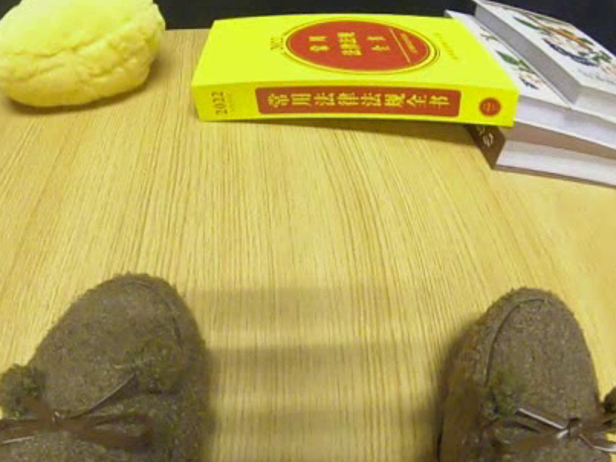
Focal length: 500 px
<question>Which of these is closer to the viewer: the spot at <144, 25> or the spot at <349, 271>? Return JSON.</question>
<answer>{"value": "spot at <349, 271>"}</answer>
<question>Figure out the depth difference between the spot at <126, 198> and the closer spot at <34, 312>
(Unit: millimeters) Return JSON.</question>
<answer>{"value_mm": 80}</answer>
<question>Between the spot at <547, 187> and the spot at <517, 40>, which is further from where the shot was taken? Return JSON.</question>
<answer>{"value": "spot at <517, 40>"}</answer>
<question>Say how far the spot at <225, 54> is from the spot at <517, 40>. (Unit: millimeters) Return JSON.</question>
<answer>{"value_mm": 315}</answer>
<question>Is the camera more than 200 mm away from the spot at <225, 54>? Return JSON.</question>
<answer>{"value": true}</answer>
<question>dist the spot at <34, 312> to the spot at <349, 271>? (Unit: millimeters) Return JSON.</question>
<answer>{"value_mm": 191}</answer>
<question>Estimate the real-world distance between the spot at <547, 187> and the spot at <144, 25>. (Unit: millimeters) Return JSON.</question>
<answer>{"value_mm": 377}</answer>
